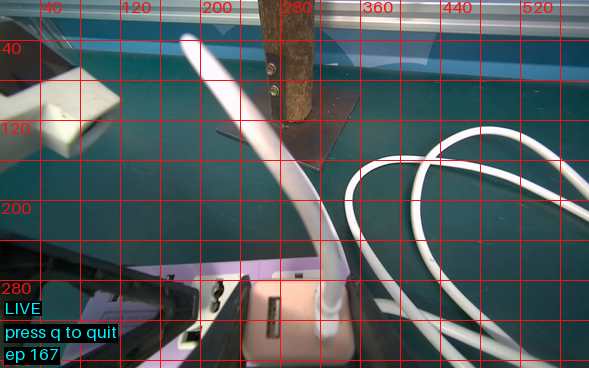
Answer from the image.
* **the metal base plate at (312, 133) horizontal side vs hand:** right
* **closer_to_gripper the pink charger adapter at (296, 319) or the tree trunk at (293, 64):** pink charger adapter
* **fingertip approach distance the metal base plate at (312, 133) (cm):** 16.2
